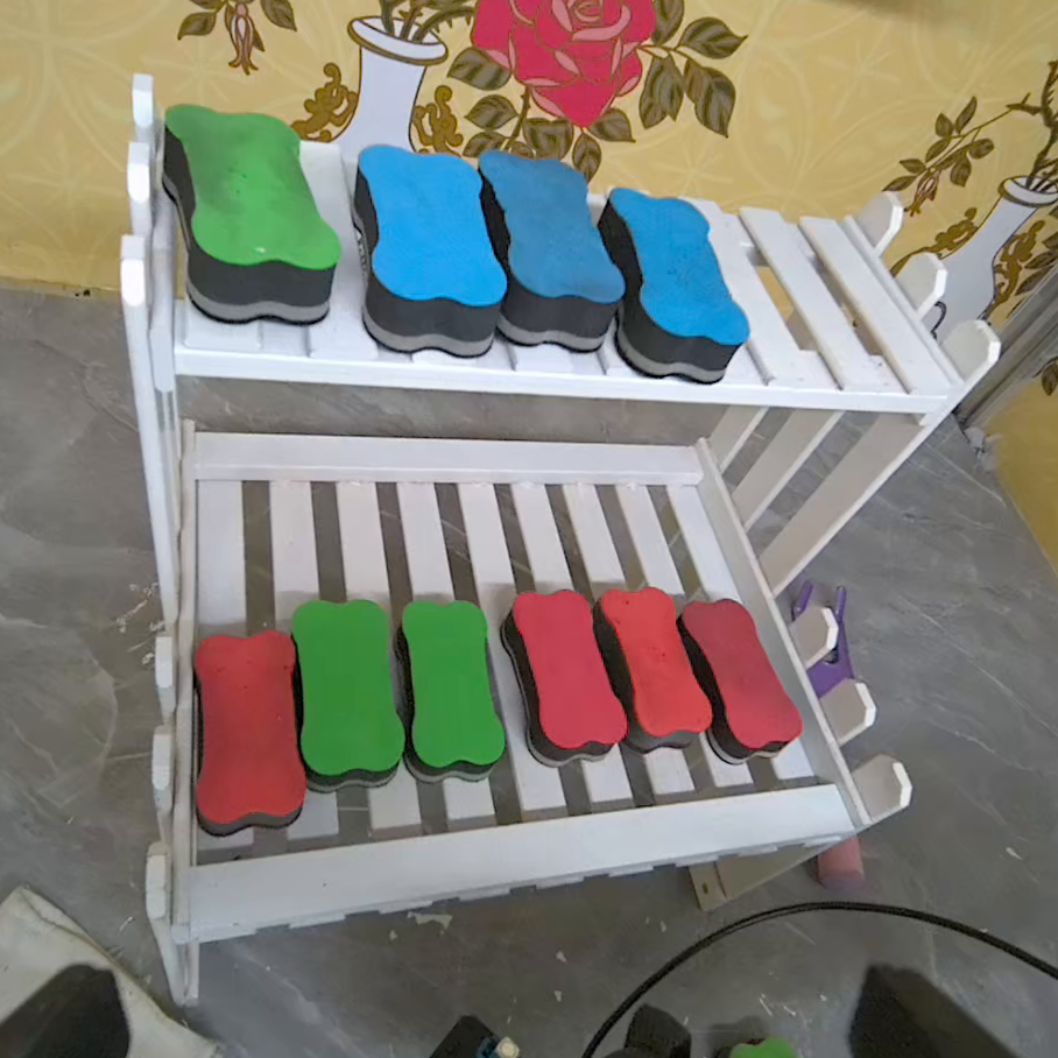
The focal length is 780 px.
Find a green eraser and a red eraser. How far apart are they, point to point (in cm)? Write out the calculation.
Green eraser: pixel (343, 636), depth ≈ 31.7 cm
Red eraser: pixel (241, 670), depth ≈ 29.7 cm
Offset across the image ≈ 3.7 cm
Depth offset = 31.7 − 29.7 = 2.0 cm
Total distance = √(offset across the image² + depth offset²) = √(3.7² + 2.0²) = 4.2 cm
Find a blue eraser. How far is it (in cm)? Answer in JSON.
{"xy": [420, 214], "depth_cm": 23.3}
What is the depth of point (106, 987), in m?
0.096
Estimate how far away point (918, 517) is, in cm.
70.1
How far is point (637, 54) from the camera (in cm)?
54.6
